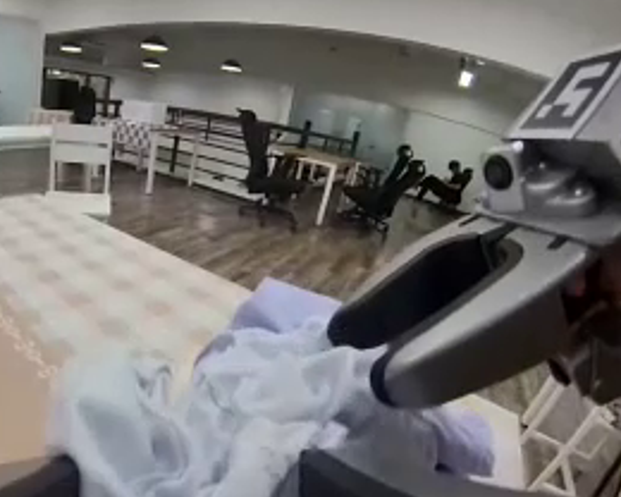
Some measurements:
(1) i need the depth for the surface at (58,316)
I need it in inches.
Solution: 12.4 in.
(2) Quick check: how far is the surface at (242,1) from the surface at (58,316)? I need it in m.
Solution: 4.535 m.
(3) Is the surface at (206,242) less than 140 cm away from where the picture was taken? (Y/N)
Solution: N.
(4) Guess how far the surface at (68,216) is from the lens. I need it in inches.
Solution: 23.1 in.
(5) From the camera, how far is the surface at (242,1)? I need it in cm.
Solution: 373.9 cm.
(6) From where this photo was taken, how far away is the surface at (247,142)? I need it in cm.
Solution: 353.3 cm.
